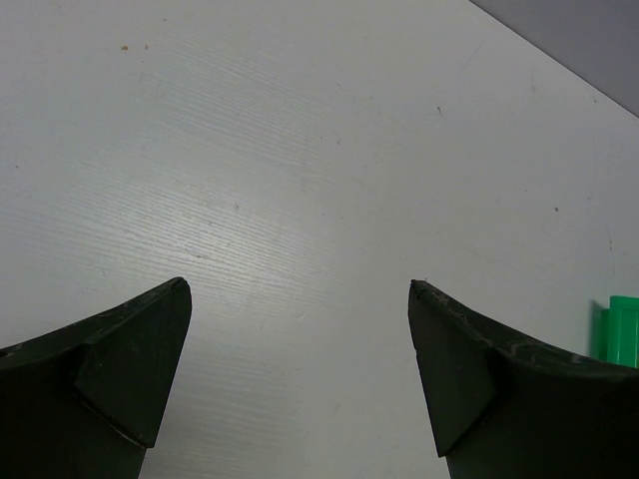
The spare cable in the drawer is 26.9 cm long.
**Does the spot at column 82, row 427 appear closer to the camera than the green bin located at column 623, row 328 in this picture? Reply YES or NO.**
YES.

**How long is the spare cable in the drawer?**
The spare cable is 26.9 cm long.

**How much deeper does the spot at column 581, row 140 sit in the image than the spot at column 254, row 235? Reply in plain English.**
20.6 cm, approximately.

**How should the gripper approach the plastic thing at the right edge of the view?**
move right first, then grip its rim gently

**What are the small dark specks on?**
the pale flat surface

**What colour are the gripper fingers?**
black

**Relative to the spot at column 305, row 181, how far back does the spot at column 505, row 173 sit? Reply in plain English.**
10.7 cm, approximately.

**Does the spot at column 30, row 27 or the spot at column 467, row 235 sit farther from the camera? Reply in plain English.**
The spot at column 467, row 235, by depth.

